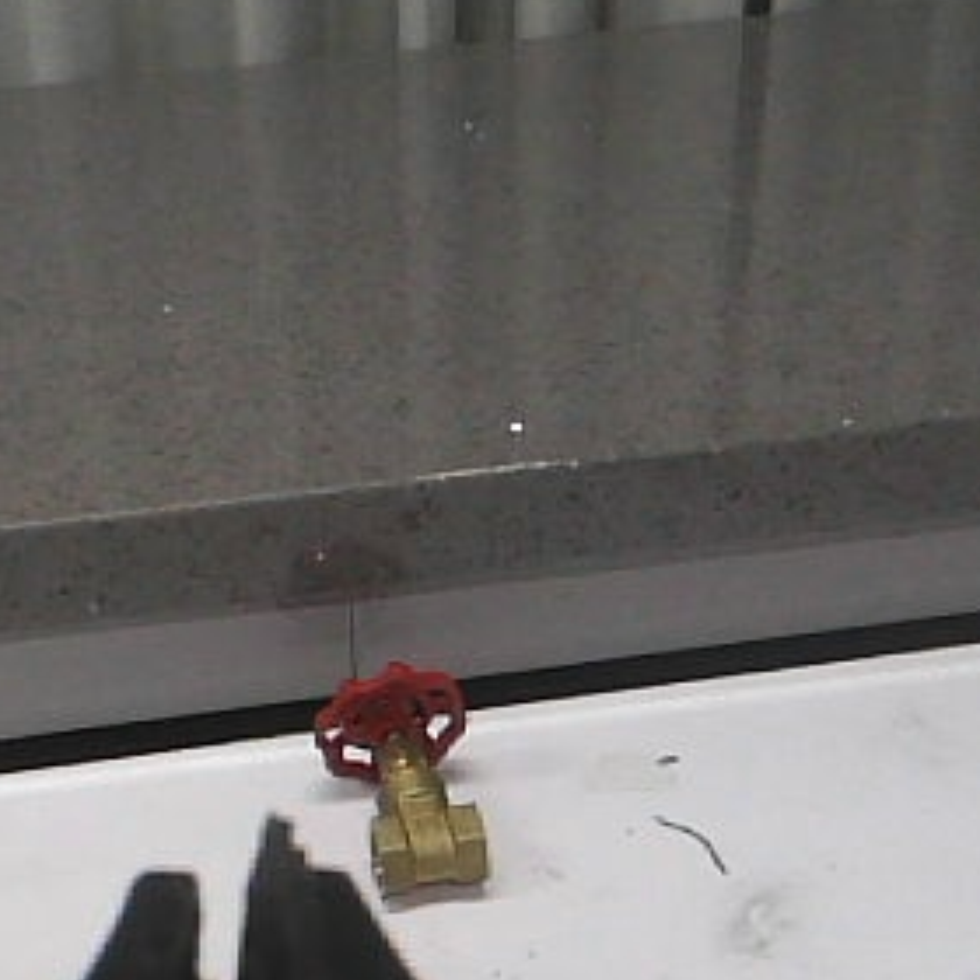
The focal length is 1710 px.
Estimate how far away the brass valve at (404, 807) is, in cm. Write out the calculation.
Actual size: about 7.2 cm
Opposite edges: (382, 672), (417, 886)
Size in pixels = sqrt((417 - 382)^2 + (886 - 672)^2) = 217 px
Depth = focal length * actual size / size in pixels = 1710 * 7.2 / 217 = 56.7 cm
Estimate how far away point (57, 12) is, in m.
1.099
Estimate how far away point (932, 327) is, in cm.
65.6
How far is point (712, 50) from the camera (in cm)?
107.6
